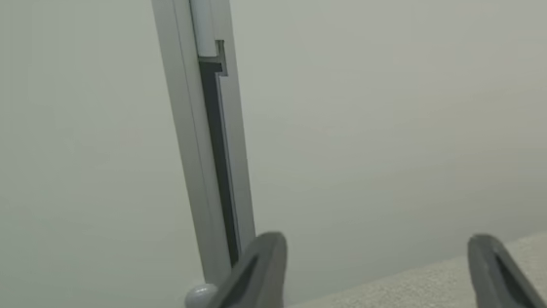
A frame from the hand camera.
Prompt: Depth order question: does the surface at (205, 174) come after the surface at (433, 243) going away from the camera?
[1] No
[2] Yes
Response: 1

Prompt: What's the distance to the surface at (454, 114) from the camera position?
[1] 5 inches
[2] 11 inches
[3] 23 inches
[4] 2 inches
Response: 3

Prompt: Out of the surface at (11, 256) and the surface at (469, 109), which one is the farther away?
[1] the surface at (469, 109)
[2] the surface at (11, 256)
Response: 1

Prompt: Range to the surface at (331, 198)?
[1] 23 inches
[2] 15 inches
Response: 1

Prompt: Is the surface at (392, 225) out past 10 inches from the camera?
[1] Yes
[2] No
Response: 1

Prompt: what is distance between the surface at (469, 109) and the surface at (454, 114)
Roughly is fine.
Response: 1 inch.

